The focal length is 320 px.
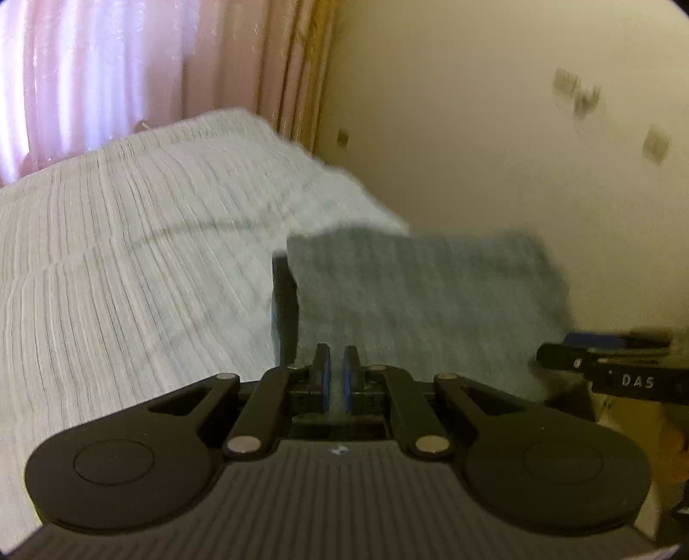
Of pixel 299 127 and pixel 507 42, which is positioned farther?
pixel 299 127

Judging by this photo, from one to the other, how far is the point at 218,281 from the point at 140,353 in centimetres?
15.2

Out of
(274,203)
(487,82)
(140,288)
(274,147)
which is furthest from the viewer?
(487,82)

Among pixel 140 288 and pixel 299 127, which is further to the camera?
pixel 299 127

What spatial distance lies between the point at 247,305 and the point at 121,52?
1.250 meters

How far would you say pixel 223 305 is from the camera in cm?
40.6

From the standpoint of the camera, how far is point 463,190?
1.299 meters

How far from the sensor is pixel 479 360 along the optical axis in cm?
21.0

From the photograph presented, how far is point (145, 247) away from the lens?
0.444 meters

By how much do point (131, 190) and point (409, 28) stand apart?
4.411ft

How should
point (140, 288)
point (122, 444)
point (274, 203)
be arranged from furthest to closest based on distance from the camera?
point (274, 203) → point (140, 288) → point (122, 444)

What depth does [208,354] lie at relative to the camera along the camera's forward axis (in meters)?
0.351

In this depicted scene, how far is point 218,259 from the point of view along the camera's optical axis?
457mm

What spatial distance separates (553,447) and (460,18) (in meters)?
1.477

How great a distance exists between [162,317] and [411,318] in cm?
31.9

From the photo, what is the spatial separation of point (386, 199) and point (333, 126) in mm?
553

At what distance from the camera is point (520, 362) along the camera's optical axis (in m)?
0.216

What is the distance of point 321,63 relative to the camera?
1.466m

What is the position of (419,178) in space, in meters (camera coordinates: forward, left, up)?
(1.454, -0.374, 0.440)

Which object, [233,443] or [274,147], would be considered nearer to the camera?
[233,443]

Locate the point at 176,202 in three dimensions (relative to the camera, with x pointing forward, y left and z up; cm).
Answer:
(52.5, 29.9, 12.5)

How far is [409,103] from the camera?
4.352 feet

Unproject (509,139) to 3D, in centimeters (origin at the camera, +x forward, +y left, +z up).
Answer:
(104.9, -65.7, 51.0)
